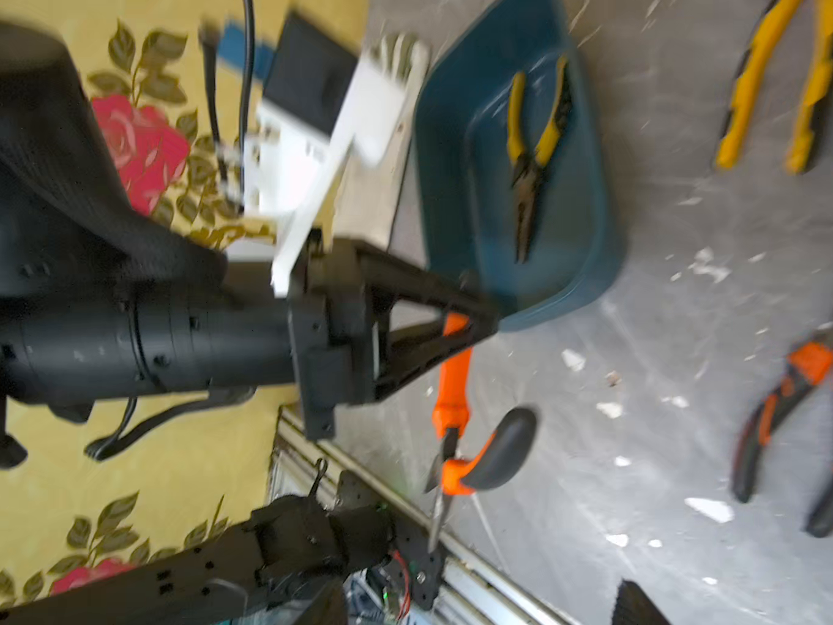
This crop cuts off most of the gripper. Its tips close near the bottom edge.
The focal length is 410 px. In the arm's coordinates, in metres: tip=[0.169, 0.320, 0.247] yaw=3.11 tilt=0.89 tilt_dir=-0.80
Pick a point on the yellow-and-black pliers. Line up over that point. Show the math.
Yellow-and-black pliers: pixel (824, 77)
Going straight down, the gripper lands at: (713, 485)
Offset right in the image ≈ 0.071 m
Offset up in the image ≈ 0.221 m
Image right, in the arm's axes = (cos(yaw), sin(yaw)) = (cos(3.11), sin(3.11)) = (-1.000, 0.032)
Image up, in the arm's axes = (-sin(yaw), cos(yaw)) = (-0.032, -1.000)
Move = offset right × image right + offset up × image up = 0.071 × (-1.000, 0.032) + 0.221 × (-0.032, -1.000) = (-0.078, -0.219) m
Goal = tip + move = (0.169, 0.320) + (-0.078, -0.219) = (0.091, 0.101) m
Distance to move = √((-0.078)² + (-0.219)²) = 0.232 m
Lined up before moving (within 0.02 m)? 0.232 ≥ 0.02, so no
